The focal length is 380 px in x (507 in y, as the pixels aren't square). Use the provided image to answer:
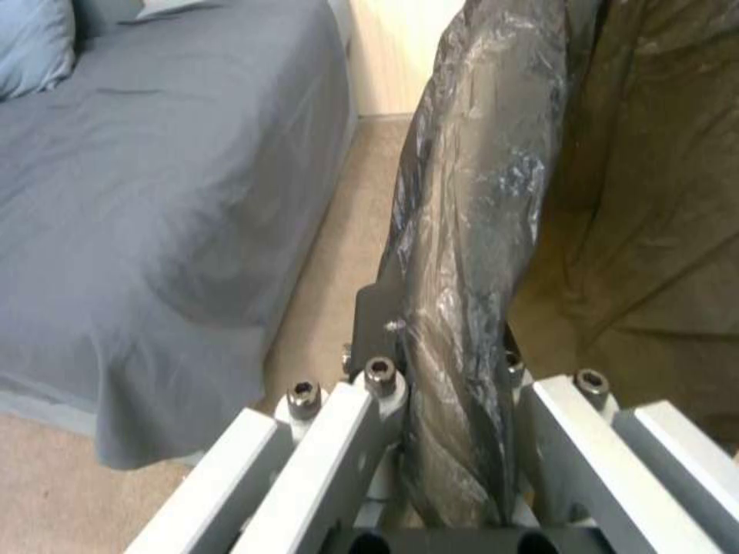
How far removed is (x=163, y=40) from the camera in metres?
0.771

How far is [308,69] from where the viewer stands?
0.660 m

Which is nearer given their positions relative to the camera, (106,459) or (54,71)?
(106,459)

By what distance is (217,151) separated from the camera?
1.602 feet

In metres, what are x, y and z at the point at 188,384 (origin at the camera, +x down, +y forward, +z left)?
(0.079, 0.409, 0.196)

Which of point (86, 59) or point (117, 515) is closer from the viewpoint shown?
point (117, 515)

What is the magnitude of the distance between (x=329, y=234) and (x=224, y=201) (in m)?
0.358

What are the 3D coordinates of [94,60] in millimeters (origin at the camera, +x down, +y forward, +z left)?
(-355, 791, 579)

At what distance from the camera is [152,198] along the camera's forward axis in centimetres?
44.8

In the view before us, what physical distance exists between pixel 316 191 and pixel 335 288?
0.140m

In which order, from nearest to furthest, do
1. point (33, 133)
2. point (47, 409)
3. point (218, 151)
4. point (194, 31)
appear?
point (218, 151) → point (47, 409) → point (33, 133) → point (194, 31)

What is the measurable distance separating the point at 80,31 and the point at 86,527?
2.675 ft

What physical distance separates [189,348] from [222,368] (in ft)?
0.147

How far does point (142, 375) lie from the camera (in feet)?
1.242

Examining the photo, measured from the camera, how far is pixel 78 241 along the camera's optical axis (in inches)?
16.89

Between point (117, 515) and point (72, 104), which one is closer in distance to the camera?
point (117, 515)

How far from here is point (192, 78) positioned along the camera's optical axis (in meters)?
0.633

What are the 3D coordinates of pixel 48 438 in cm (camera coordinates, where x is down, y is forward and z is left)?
(20.1, 67.0, 56.9)

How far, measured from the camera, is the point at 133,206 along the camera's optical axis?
447 millimetres

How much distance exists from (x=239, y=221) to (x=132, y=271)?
13.8 cm

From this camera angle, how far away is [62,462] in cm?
63.6

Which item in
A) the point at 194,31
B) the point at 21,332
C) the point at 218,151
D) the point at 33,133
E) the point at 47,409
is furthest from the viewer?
the point at 194,31

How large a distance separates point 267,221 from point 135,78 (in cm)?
37.8
